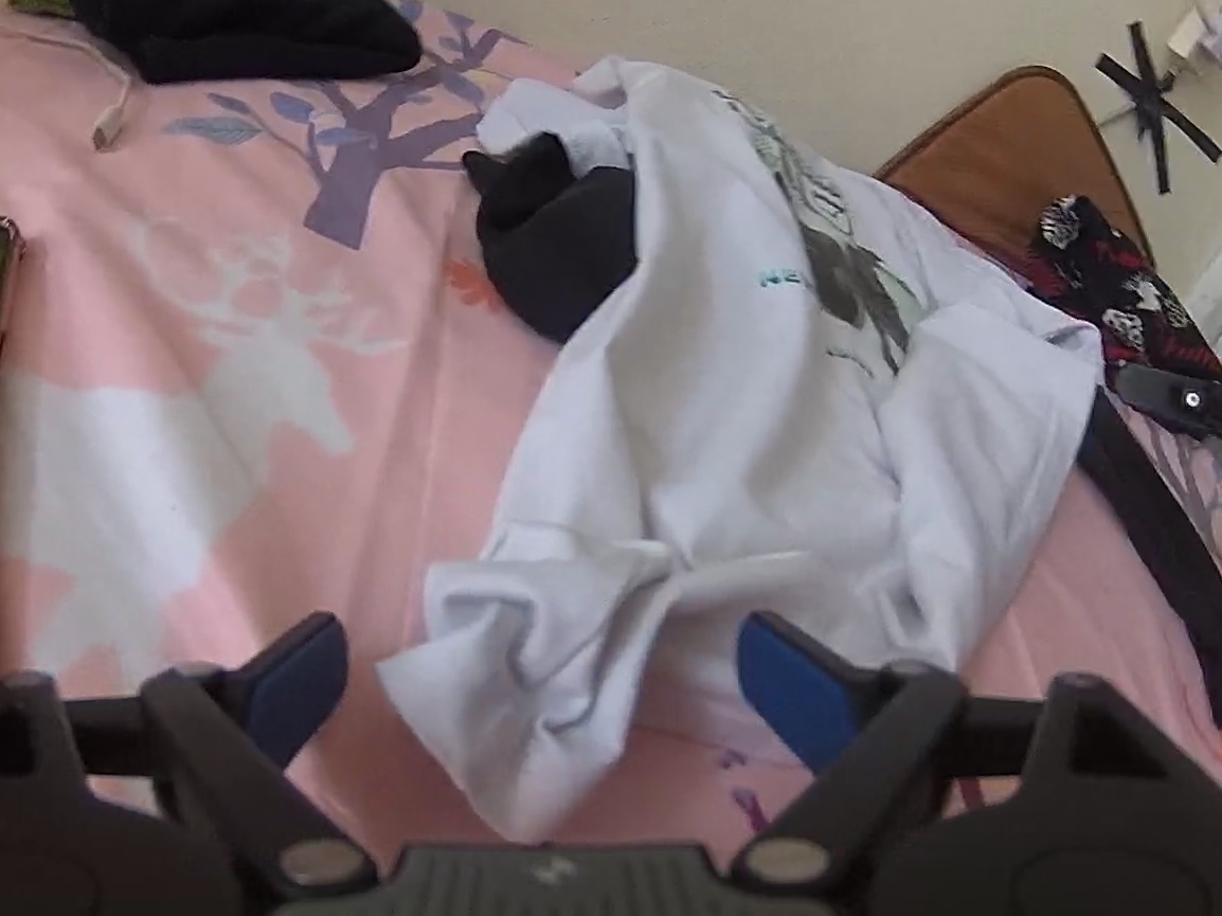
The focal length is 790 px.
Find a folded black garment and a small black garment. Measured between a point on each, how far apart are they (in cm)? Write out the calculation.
Folded black garment: at (239, 1), depth ≈ 33.1 cm
Small black garment: at (557, 245), depth ≈ 27.7 cm
Offset in the image plane ≈ 22.0 cm
Depth offset = 33.1 − 27.7 = 5.4 cm
Straight-line distance = √(offset in the image plane² + depth offset²) = √(22.0² + 5.4²) = 22.7 cm
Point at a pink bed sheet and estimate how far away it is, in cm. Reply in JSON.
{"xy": [197, 372], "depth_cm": 20.0}
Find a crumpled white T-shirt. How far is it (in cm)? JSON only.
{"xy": [748, 393], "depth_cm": 24.6}
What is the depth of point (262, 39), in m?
0.343
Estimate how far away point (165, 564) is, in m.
0.157
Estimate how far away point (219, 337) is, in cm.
21.2
